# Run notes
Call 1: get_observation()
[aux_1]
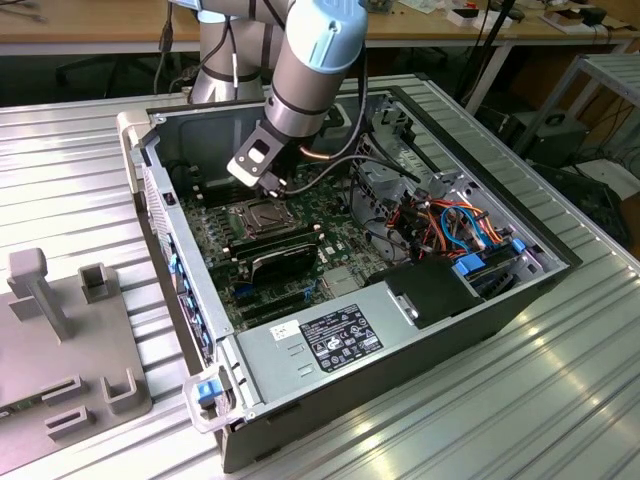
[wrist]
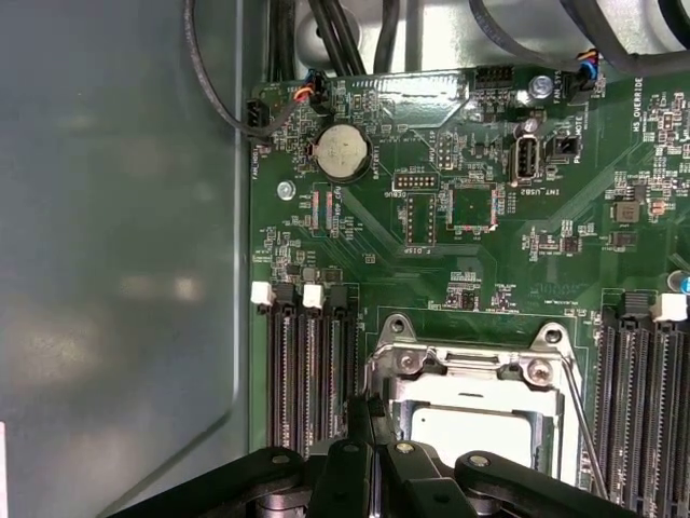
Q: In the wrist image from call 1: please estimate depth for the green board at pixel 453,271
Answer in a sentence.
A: Its depth is about 0.159 meters.
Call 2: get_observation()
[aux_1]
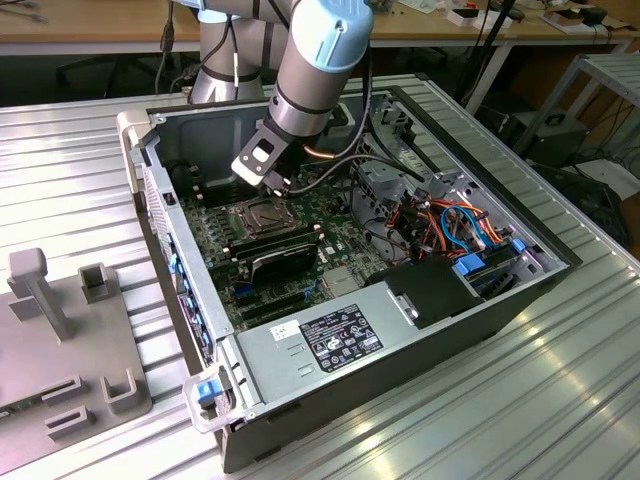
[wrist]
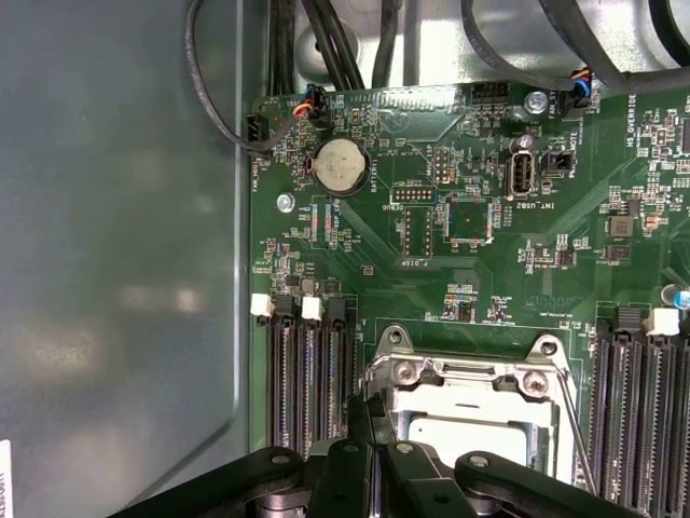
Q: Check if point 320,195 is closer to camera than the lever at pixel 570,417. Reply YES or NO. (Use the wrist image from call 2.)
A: NO
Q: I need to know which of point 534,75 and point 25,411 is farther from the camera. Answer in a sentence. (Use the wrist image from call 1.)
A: It would be point 534,75.
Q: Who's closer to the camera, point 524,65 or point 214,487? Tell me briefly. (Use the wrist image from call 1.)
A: Point 214,487.
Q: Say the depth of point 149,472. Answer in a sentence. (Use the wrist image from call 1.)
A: I'd estimate 0.125 meters.
